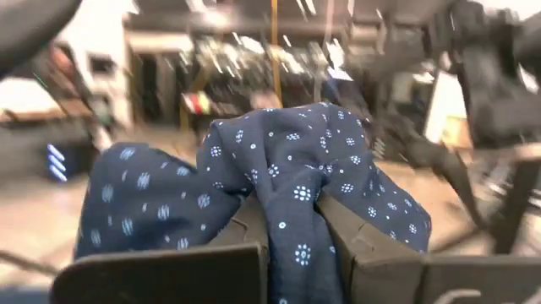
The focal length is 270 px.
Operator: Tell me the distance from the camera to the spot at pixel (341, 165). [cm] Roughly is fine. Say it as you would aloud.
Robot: eleven centimetres
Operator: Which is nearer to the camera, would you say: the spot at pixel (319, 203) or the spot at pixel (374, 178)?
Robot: the spot at pixel (319, 203)
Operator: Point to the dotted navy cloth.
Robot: (295, 203)
